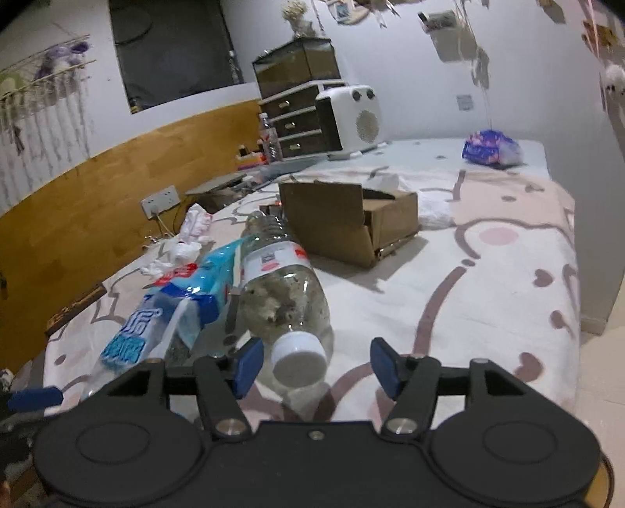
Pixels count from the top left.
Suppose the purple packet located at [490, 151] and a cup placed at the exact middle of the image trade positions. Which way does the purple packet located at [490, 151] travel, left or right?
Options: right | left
left
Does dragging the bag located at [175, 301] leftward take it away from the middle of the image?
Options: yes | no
yes
